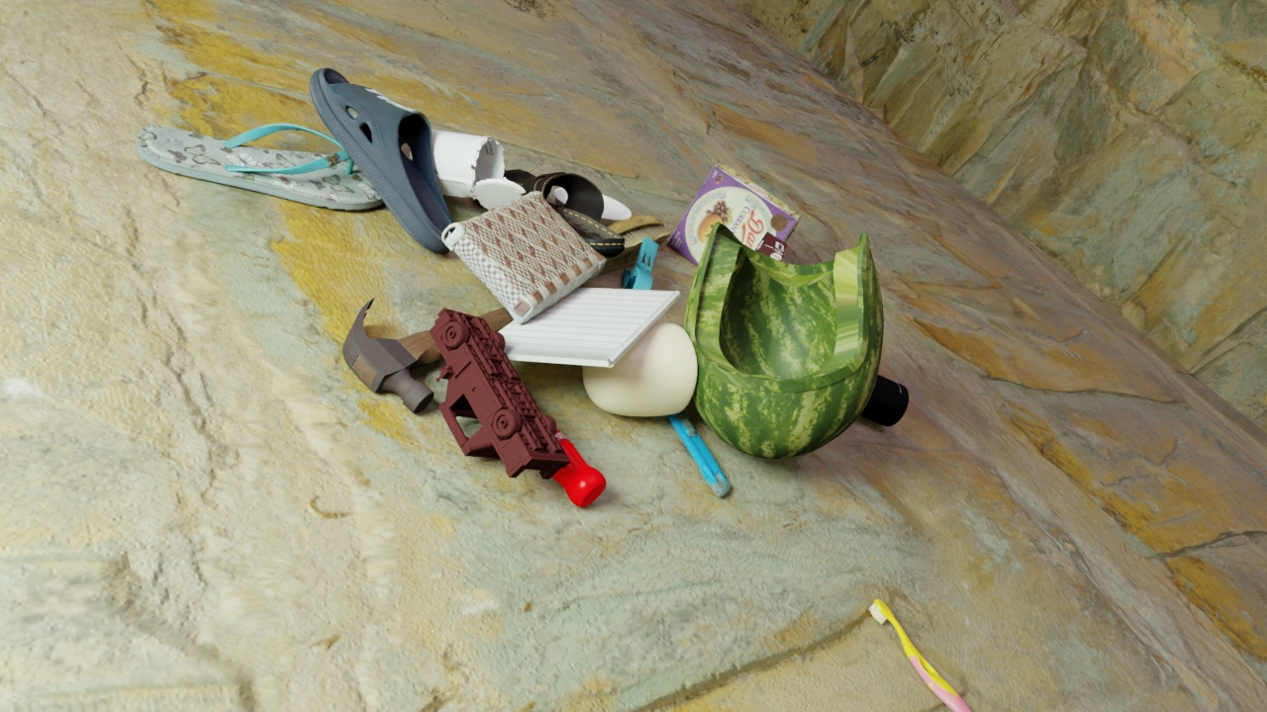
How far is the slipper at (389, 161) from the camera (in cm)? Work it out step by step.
Opposite edges: (312, 75), (447, 250)
Real size parallel to the image plane ≈ 25.0 cm
Size in the image = √((447 - 312)² + (250 - 75)²) = 221 px
Focal length ≈ 910 px
Distance = focal length · real size / size in the image = 910 · 25.0 / 221 = 102.9 cm
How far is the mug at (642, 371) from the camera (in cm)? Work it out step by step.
Opposite edges: (581, 370), (697, 370)
Real size parallel to the image plane ≈ 12.1 cm
Size in the image = 697 - 581 = 116 px
Distance = focal length · real size / size in the image = 910 · 12.1 / 116 = 94.9 cm
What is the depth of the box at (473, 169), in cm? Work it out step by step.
Opposite edges: (441, 190), (526, 190)
Real size parallel to the image plane ≈ 10.2 cm
Size in the image = 526 - 441 = 85 px
Distance = focal length · real size / size in the image = 910 · 10.2 / 85 = 109.2 cm
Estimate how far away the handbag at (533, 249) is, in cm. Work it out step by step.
Opposite edges: (441, 234), (605, 261)
Real size parallel to the image plane ≈ 17.9 cm
Size in the image = √((605 - 441)² + (261 - 234)²) = 166 px
Distance = focal length · real size / size in the image = 910 · 17.9 / 166 = 98.1 cm
